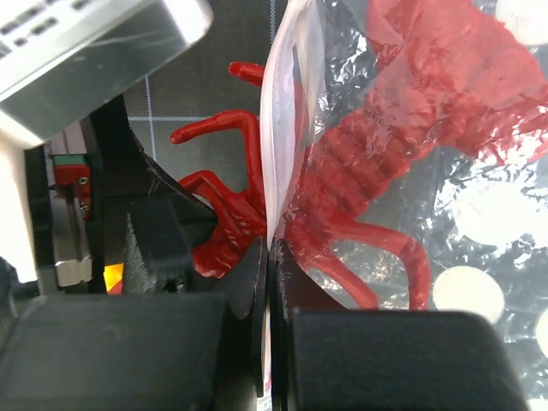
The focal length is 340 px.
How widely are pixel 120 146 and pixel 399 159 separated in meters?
0.137

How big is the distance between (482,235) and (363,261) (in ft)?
0.220

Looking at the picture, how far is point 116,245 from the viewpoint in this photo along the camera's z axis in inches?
6.01

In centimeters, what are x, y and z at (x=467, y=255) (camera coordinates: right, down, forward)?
(10.8, 2.8, 18.7)

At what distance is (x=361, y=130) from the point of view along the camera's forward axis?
0.593 ft

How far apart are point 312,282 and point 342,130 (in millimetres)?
111

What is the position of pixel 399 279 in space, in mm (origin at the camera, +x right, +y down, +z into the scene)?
(76, 45, 203)

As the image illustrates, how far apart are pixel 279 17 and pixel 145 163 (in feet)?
0.441

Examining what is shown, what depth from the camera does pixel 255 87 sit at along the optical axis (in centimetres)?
22.8

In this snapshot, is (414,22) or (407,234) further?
(407,234)

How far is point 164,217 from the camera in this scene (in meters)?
0.079

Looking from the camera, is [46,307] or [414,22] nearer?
[46,307]

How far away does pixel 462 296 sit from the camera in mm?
191

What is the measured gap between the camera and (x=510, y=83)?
0.156m

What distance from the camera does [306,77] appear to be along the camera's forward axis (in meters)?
0.180

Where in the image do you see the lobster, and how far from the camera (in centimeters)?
(385, 145), 18.0 centimeters

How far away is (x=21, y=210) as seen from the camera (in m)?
0.080

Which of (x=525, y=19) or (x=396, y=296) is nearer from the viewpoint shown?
(x=525, y=19)
